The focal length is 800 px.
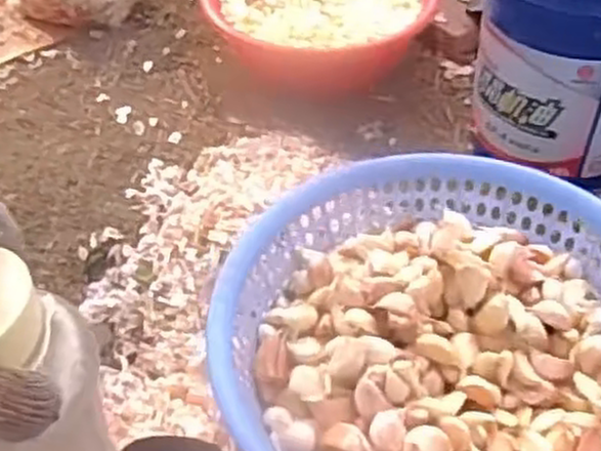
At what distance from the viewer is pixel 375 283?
61.0 cm

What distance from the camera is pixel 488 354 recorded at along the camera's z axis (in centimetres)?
59.9

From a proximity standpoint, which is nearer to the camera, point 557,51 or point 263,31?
point 557,51

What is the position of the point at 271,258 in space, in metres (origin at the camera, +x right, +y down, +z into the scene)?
(-0.024, 0.027, 0.667)

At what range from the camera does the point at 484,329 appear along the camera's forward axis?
612mm

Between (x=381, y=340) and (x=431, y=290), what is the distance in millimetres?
64

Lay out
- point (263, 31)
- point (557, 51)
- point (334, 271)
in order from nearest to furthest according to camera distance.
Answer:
point (334, 271) → point (557, 51) → point (263, 31)

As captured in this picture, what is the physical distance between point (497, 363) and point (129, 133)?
1.00 metres

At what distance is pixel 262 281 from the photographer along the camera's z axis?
2.165ft

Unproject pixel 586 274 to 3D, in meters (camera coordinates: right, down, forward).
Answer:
(0.236, 0.039, 0.668)

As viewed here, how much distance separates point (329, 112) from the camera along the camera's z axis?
150.9cm

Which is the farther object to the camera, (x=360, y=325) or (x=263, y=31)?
(x=263, y=31)

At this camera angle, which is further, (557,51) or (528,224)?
(557,51)

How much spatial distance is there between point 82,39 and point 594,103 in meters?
1.03

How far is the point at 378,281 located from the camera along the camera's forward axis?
611 mm

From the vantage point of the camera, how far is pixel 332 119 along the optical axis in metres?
1.49

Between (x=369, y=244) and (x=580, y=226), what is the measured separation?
0.18m

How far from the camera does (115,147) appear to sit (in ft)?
4.64

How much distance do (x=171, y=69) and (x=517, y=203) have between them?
104.5 centimetres

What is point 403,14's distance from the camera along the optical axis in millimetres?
1505

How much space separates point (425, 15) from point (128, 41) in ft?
2.03

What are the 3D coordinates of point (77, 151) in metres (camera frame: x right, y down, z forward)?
(-0.399, -0.134, 1.409)

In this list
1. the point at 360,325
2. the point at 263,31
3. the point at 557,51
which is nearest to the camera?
the point at 360,325
